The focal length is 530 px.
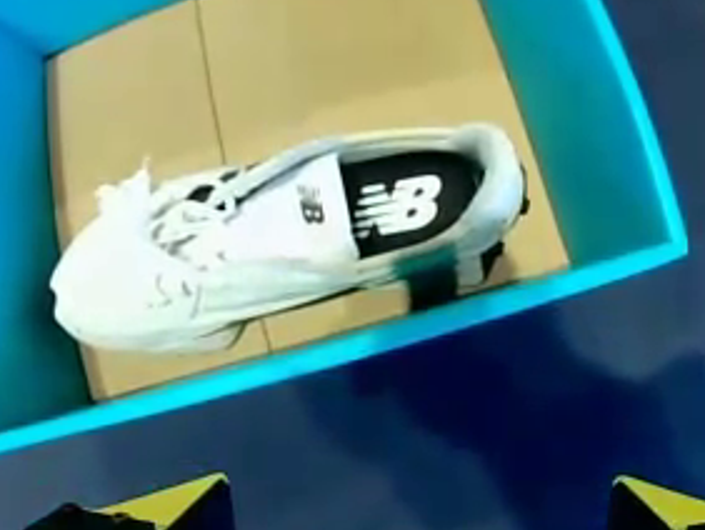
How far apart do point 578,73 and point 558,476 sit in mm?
267

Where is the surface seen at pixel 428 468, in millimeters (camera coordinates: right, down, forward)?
(49, 138, 334)

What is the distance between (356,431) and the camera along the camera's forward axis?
13.35 inches

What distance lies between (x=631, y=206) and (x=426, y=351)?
164mm

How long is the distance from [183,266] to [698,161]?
1.235ft

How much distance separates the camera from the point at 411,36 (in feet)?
1.179

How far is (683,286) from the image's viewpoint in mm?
336

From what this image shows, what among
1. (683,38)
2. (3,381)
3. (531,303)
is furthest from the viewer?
(683,38)

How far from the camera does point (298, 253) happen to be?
243 mm

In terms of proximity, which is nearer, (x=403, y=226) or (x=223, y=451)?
(x=403, y=226)

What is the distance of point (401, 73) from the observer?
0.357 meters

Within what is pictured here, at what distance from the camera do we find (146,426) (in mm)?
346

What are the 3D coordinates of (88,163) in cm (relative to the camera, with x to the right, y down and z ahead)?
(-20.3, -7.8, 36.2)

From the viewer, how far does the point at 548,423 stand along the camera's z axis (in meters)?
0.333

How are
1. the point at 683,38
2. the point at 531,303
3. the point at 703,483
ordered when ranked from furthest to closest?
the point at 683,38 → the point at 703,483 → the point at 531,303

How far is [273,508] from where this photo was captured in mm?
336

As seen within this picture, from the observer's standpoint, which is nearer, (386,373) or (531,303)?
(531,303)

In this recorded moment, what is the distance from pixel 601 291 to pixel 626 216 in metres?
0.110

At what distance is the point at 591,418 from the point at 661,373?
0.065 meters

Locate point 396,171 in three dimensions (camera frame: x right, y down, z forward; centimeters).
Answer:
(2.5, -5.4, 29.9)

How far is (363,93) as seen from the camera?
35.7 centimetres

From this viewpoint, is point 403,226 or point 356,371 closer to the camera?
point 403,226

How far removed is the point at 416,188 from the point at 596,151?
104 mm
